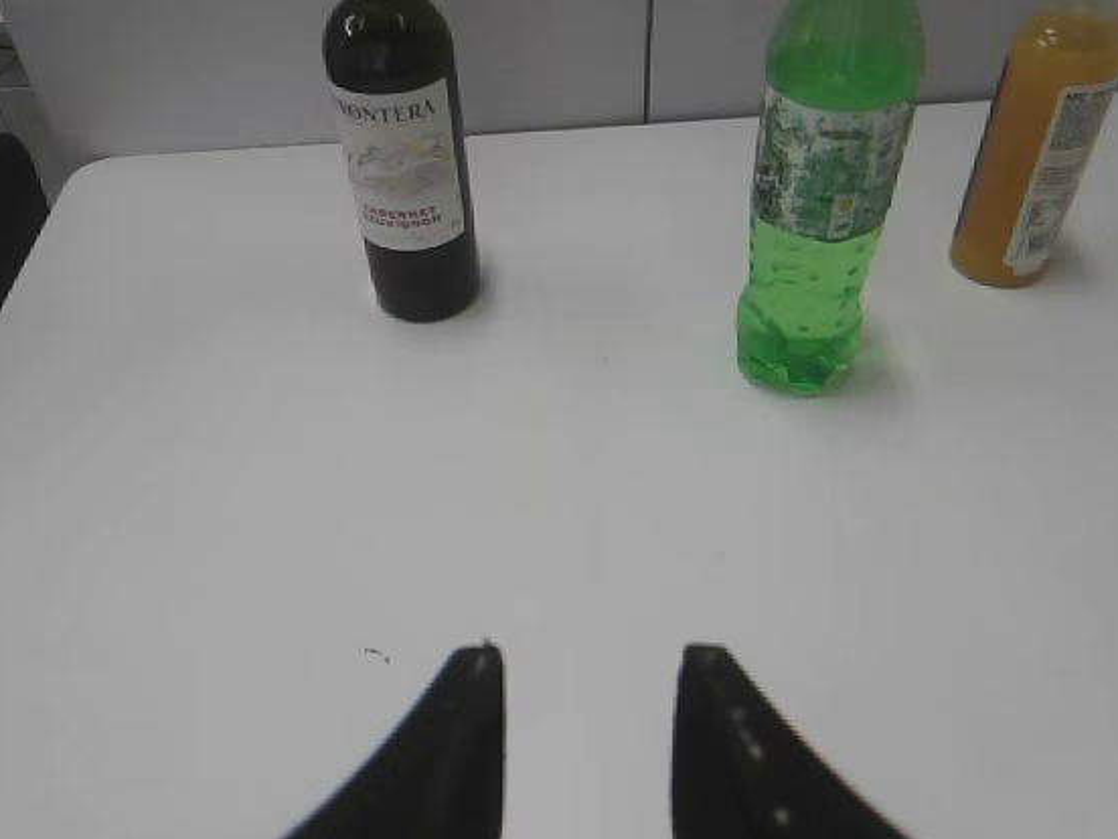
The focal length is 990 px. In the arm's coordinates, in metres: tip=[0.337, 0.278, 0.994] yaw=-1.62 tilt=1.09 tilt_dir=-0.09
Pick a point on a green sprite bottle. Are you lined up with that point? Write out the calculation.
Green sprite bottle: at (843, 59)
Where the gripper would land if lowered vertically: below the picture
Offset right in the picture ≈ 0.105 m
Offset up in the picture ≈ 0.311 m
Picture right, in the arm's axes = (cos(yaw), sin(yaw)) = (cos(-1.62), sin(-1.62)) = (-0.049, -0.999)
Picture up, in the arm's axes = (-sin(yaw), cos(yaw)) = (0.999, -0.049)
Move = offset right · picture right + offset up · picture up = 0.105 · (-0.049, -0.999) + 0.311 · (0.999, -0.049) = (0.306, -0.120) m
New position = tip + move = (0.337, 0.278) + (0.306, -0.120) = (0.643, 0.158) m
Length of the move = √(0.306² + (-0.120)²) = 0.329 m
Lined up (within 0.02 m)? 0.329 ≥ 0.02, so no
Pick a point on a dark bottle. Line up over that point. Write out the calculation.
Dark bottle: at (389, 51)
Where the gripper would land if lowered vertically: below the picture
Offset right in the picture ≈ -0.078 m
Offset up in the picture ≈ 0.383 m
Picture right, in the arm's axes = (cos(yaw), sin(yaw)) = (cos(-1.62), sin(-1.62)) = (-0.049, -0.999)
Picture up, in the arm's axes = (-sin(yaw), cos(yaw)) = (0.999, -0.049)
Move = offset right · picture right + offset up · picture up = -0.078 · (-0.049, -0.999) + 0.383 · (0.999, -0.049) = (0.386, 0.059) m
New position = tip + move = (0.337, 0.278) + (0.386, 0.059) = (0.723, 0.337) m
Length of the move = √(0.386² + 0.059²) = 0.390 m
Lined up already (within 0.02 m)? 0.390 ≥ 0.02, so no
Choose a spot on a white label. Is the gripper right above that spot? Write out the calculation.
White label: at (397, 136)
Where the gripper would land if lowered vertically: below the picture
Offset right in the picture ≈ -0.076 m
Offset up in the picture ≈ 0.375 m
Picture right, in the arm's axes = (cos(yaw), sin(yaw)) = (cos(-1.62), sin(-1.62)) = (-0.049, -0.999)
Picture up, in the arm's axes = (-sin(yaw), cos(yaw)) = (0.999, -0.049)
Move = offset right · picture right + offset up · picture up = -0.076 · (-0.049, -0.999) + 0.375 · (0.999, -0.049) = (0.378, 0.058) m
New position = tip + move = (0.337, 0.278) + (0.378, 0.058) = (0.715, 0.336) m
Length of the move = √(0.378² + 0.058²) = 0.382 m
Lined up (within 0.02 m)? 0.382 ≥ 0.02, so no
